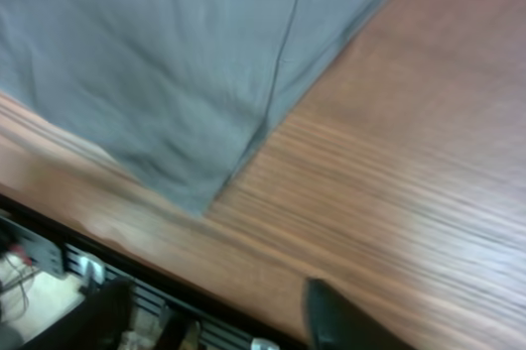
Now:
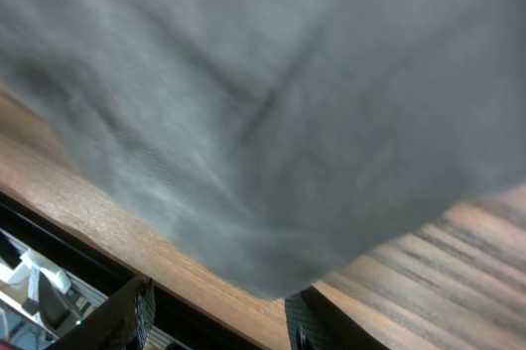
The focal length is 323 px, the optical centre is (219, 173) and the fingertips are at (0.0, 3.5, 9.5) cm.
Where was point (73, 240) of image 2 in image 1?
[110, 249]
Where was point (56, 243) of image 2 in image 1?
[99, 252]
